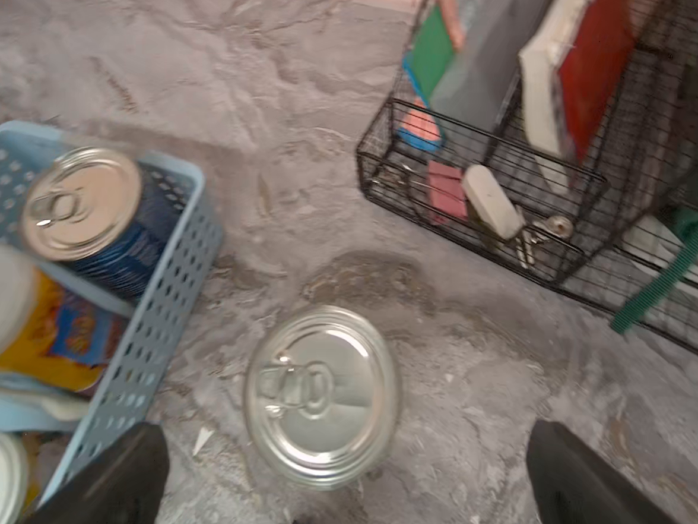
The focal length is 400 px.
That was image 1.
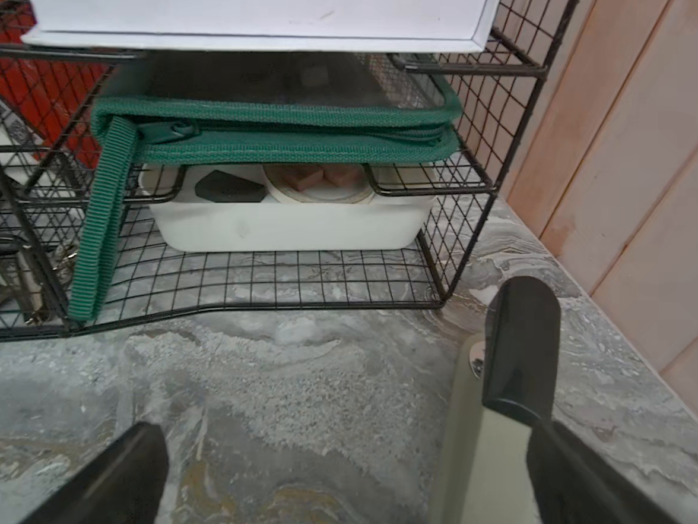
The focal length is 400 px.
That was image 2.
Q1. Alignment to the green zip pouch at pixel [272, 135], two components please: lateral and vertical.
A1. left: 42 mm, then up: 33 mm

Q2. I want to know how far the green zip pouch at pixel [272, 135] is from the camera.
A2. 196 mm

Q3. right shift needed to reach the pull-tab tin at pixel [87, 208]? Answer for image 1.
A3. no

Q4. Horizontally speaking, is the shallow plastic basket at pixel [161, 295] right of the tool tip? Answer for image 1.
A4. no

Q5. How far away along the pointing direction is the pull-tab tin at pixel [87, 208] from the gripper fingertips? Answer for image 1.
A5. 191 mm

